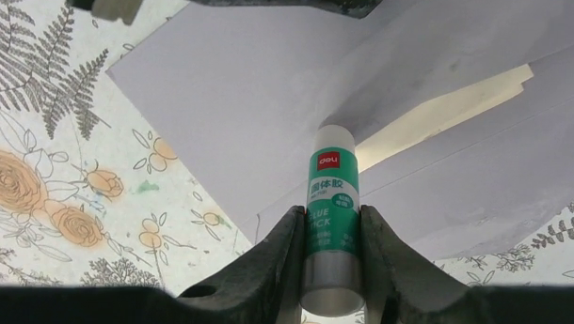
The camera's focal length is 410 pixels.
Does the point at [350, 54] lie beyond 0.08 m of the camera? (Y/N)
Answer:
Y
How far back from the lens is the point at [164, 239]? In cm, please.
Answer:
23.2 cm
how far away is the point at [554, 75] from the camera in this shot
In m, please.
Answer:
0.145 m
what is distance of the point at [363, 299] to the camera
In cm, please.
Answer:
11.6 cm
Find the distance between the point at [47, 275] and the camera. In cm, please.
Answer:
26.8 cm
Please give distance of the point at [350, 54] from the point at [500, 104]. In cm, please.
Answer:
6.4 cm
